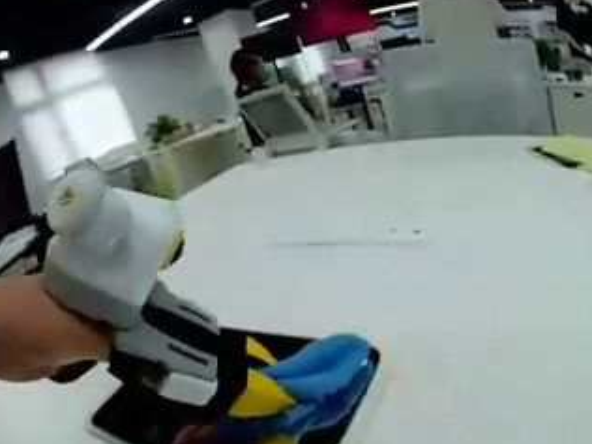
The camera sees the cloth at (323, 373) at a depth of 10 in.
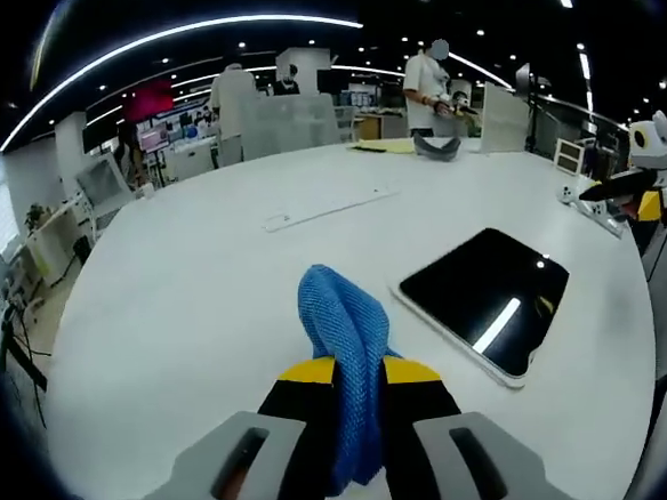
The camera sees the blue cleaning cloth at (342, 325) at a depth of 5 in.
